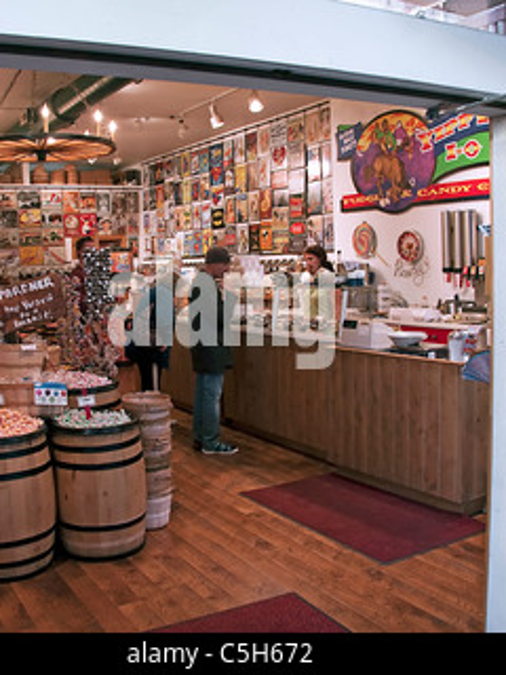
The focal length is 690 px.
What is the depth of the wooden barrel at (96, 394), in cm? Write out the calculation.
Edges: (68, 402), (120, 393)
True span: about 33.1 cm
Apparent span = sqrt((120 - 68)^2 + (402 - 393)^2) = 53 px
Distance = focal length * true span / apparent span = 690 * 33.1 / 53 = 430.9 cm
